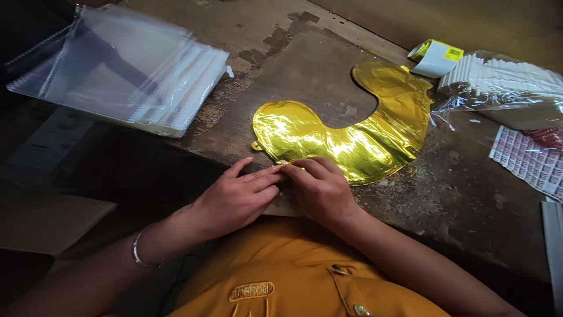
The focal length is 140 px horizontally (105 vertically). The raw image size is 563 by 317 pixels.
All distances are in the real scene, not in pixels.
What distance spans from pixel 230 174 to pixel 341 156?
0.196m

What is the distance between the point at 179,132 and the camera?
207 millimetres

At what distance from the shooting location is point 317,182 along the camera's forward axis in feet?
0.539

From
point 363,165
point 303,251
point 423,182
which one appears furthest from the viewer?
point 423,182

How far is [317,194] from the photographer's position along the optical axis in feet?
0.515

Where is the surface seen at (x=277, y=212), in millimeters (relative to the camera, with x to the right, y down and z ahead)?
(3, 119, 234)

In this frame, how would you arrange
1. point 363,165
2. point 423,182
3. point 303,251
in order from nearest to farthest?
1. point 303,251
2. point 363,165
3. point 423,182

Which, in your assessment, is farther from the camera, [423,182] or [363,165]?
[423,182]

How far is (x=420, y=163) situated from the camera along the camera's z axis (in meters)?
0.291

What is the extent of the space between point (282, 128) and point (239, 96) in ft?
0.361

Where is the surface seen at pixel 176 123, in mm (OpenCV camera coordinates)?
(-132, -63, 186)

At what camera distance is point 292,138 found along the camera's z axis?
24.2cm

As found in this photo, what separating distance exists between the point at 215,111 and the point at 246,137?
78mm

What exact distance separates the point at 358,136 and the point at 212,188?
27.3cm

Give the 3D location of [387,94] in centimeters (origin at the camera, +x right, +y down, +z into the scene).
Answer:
(25.0, -19.1, 31.2)

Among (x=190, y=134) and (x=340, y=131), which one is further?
(x=340, y=131)

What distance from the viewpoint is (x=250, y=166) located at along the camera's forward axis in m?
0.223

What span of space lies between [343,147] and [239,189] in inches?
8.16

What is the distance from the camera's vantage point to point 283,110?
0.837 feet

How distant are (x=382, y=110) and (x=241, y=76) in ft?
1.005

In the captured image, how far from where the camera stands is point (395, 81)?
0.322m

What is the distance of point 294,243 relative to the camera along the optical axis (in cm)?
20.6

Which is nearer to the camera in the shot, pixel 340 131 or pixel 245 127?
pixel 245 127
